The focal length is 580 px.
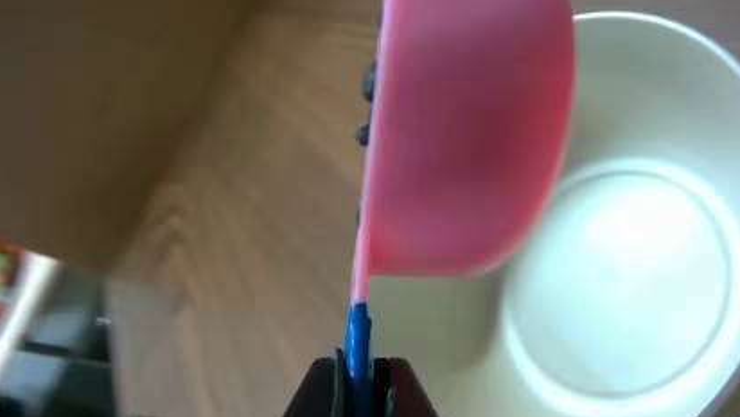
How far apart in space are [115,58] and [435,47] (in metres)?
0.85

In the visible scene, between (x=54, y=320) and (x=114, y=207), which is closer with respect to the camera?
(x=114, y=207)

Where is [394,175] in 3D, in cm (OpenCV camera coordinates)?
(0.4, -0.5, 9.0)

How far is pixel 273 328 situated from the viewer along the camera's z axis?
19.80 inches

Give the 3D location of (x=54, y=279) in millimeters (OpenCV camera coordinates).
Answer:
(-1101, 246, 2030)

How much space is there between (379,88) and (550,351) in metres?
0.19

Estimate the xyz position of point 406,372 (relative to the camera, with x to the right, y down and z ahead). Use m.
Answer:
(0.005, 0.024, 0.088)

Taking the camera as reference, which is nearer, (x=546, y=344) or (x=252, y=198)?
(x=546, y=344)

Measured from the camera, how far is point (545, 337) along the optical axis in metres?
0.25

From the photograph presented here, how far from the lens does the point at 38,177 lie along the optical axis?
858 millimetres

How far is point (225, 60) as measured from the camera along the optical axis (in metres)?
0.88

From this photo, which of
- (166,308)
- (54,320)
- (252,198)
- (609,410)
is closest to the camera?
(609,410)

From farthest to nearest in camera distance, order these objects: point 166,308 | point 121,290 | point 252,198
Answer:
1. point 121,290
2. point 166,308
3. point 252,198

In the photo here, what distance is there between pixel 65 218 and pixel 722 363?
0.93m

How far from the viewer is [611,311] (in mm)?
232

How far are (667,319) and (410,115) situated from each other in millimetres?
170

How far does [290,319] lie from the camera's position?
0.49m

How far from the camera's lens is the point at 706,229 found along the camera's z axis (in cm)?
21.1

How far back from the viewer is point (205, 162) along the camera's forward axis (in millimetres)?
784

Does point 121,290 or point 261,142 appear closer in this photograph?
point 261,142

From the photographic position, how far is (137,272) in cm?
85.7

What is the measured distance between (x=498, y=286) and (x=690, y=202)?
0.303 feet

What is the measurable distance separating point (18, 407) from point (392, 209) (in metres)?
2.80
